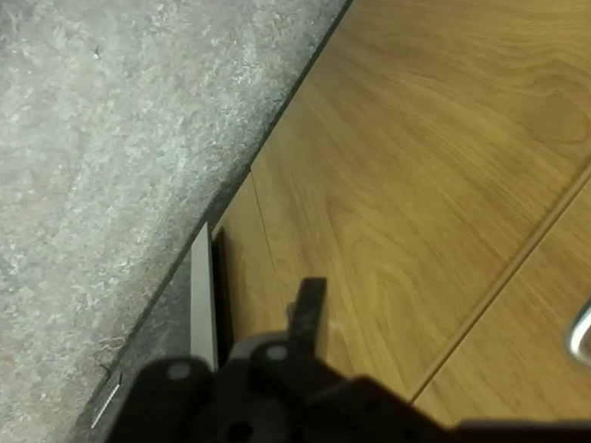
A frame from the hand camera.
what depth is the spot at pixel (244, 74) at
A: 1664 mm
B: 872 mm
B
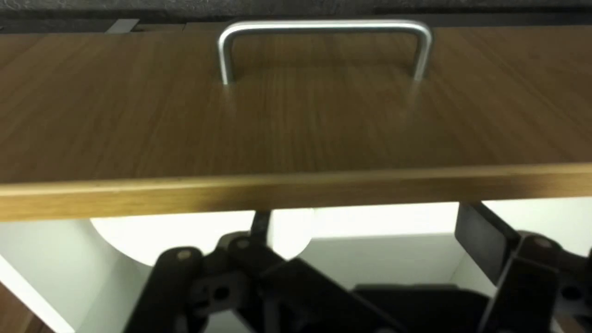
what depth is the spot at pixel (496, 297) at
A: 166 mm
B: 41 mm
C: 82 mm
C
